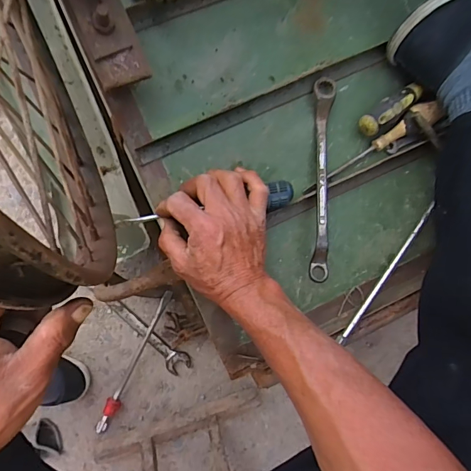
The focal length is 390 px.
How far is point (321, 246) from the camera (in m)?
0.428
